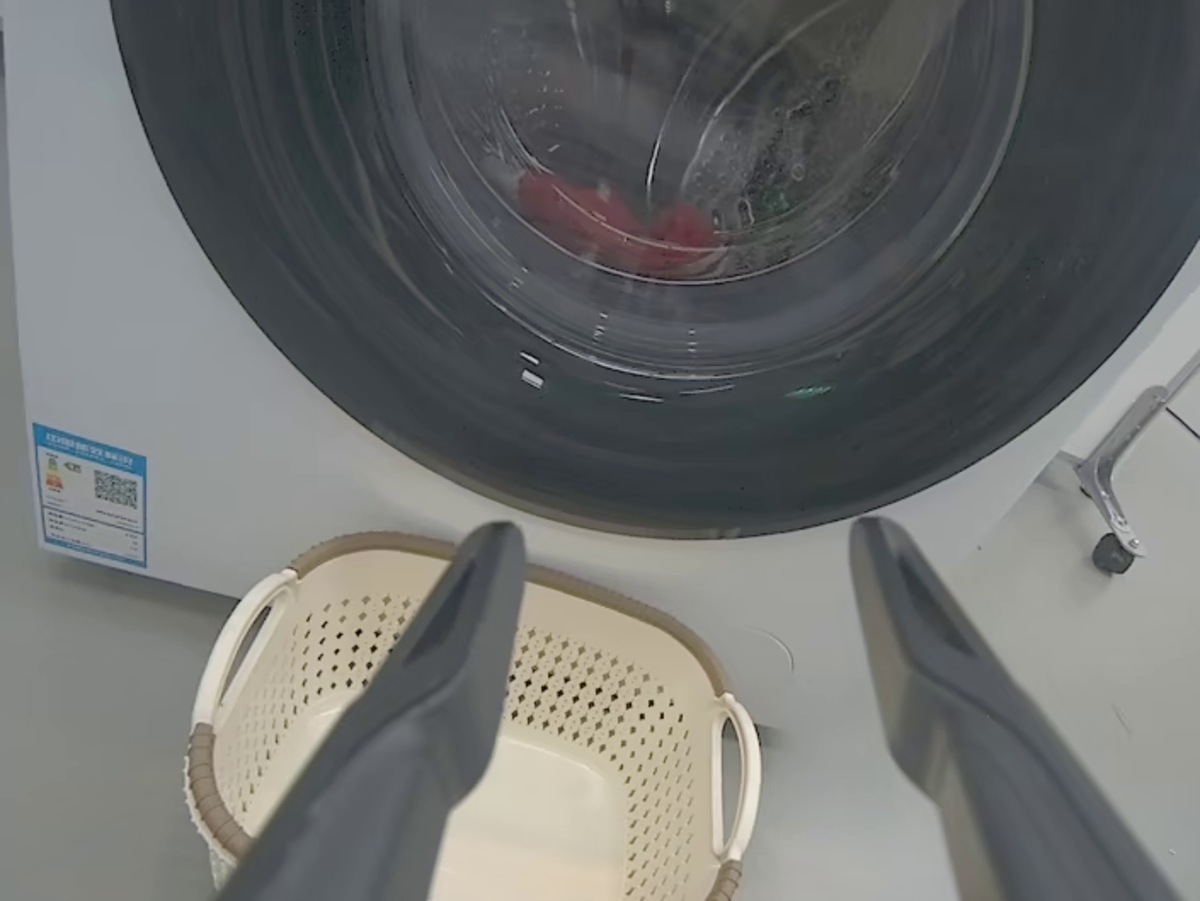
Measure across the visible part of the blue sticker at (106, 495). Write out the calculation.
True span ≈ 6.6 cm
Edge pixels: (38, 494), (147, 497)
Span in the image = √((147 - 38)² + (497 - 494)²) = 109 px
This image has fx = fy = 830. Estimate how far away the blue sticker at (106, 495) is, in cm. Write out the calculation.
Depth = focal length · true span / span in the image = 830 · 6.6 / 109 = 50.3 cm
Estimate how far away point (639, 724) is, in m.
0.537
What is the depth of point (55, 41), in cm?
33.5
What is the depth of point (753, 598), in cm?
55.3
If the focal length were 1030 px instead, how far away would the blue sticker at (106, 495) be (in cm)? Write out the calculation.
Depth = focal length · true span / span in the image = 1030 · 6.6 / 109 = 62.4 cm
